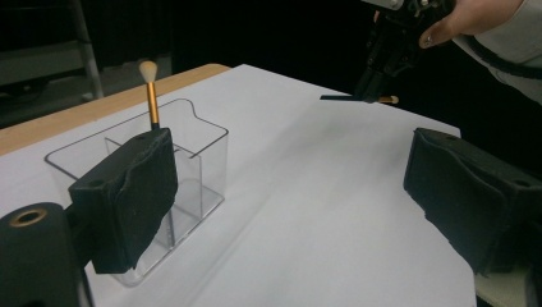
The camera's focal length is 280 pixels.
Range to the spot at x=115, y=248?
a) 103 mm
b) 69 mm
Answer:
b) 69 mm
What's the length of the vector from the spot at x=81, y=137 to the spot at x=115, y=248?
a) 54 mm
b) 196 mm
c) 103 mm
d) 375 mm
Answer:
d) 375 mm
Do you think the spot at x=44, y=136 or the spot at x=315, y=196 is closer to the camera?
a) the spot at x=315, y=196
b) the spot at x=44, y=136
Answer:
a) the spot at x=315, y=196
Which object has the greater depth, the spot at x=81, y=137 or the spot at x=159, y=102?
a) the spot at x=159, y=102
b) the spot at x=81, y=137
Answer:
a) the spot at x=159, y=102
